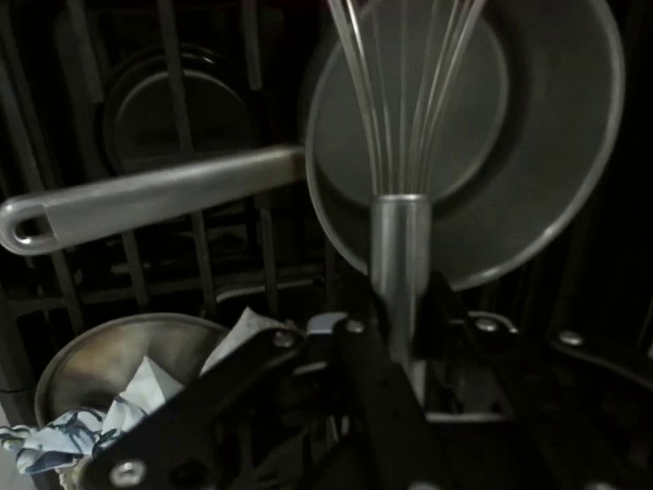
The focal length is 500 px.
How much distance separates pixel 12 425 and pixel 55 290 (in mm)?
141

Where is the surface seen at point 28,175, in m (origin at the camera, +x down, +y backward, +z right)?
(-0.047, -0.330, -0.203)

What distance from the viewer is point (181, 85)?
13.01 inches

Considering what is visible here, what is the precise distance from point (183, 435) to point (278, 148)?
0.668 ft

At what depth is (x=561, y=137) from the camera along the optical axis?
1.125 feet

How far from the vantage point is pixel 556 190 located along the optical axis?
34.5cm

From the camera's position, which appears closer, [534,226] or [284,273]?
[534,226]

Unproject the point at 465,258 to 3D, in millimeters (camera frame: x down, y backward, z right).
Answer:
(9, -347, 95)

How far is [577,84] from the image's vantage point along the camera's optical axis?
31.8cm

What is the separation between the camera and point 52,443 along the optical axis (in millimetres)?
359

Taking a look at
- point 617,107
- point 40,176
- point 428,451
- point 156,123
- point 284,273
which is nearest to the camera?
point 428,451

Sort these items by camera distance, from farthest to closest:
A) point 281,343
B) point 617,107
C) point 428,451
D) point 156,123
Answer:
1. point 156,123
2. point 617,107
3. point 281,343
4. point 428,451

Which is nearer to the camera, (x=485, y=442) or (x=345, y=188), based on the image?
(x=485, y=442)

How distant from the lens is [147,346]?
40.3cm

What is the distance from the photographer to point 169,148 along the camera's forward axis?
1.272 feet

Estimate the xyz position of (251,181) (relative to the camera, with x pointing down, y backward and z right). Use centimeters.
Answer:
(-3.4, -26.8, -4.1)

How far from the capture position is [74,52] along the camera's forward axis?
1.142ft

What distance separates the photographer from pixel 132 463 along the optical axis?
0.266 ft

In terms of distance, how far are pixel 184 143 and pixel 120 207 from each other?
115 millimetres

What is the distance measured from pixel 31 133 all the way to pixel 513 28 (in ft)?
1.062

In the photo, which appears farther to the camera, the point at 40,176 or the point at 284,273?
the point at 284,273

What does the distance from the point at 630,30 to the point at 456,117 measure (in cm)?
15.5

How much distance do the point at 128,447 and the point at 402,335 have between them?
3.62 inches
